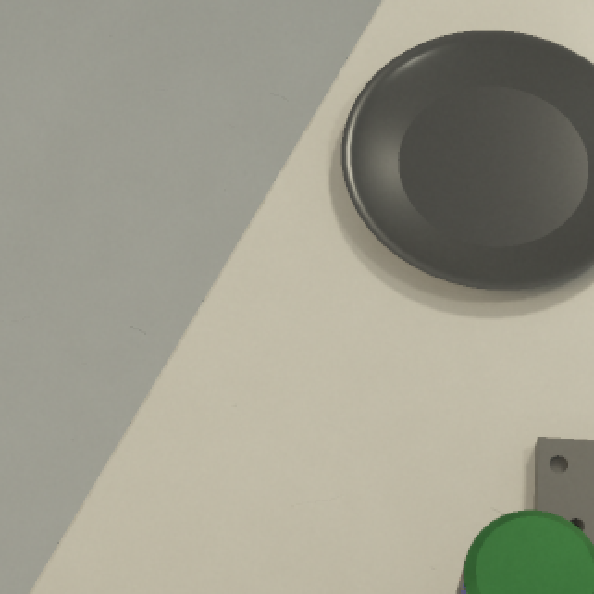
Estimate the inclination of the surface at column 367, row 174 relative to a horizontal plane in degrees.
20°.

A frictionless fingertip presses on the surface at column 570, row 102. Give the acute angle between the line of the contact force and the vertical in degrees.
17°.

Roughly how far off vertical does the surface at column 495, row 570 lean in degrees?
90°.

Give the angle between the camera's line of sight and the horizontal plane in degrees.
62°.

